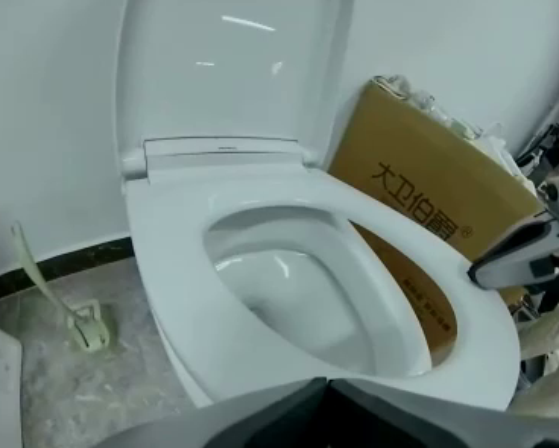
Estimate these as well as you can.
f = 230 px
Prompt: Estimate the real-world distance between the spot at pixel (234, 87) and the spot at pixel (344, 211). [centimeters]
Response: 28.7 cm

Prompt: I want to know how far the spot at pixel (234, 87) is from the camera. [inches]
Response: 15.4 in

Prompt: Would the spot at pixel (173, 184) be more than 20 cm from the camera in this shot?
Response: yes

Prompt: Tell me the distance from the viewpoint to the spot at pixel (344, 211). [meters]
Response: 0.357 m

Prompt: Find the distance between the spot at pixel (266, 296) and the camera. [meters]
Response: 0.499 m

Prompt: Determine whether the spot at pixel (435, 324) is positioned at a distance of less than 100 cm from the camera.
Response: yes

